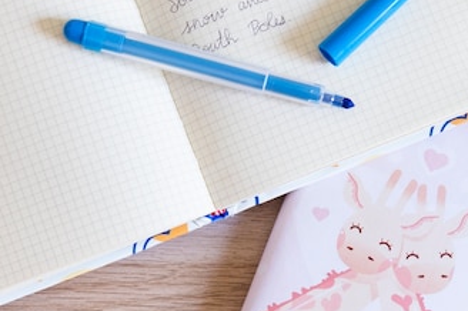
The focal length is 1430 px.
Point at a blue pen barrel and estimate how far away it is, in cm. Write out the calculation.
Location: (196, 62)
Endpoints: (64, 27), (353, 104)
Span in pixels = √((353 − 64)² + (104 − 27)²) = 299 px
Actual span ≈ 13.5 cm
Depth = focal length × actual span ÷ span in pixels = 1430 × 13.5 ÷ 299 = 64.6 cm
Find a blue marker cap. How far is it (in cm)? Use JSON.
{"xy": [365, 20], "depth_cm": 64.7}
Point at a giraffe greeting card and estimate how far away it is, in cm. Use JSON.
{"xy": [397, 280], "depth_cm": 68.2}
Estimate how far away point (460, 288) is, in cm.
68.1
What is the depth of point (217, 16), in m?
0.657
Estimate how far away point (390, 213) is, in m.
0.685
